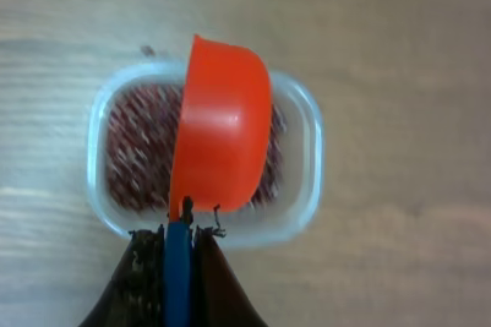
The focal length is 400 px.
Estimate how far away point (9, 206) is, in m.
0.307
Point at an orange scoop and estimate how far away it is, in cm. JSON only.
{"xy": [227, 102], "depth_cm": 12.1}
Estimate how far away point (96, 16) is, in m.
0.327
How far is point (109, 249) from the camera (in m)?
0.318
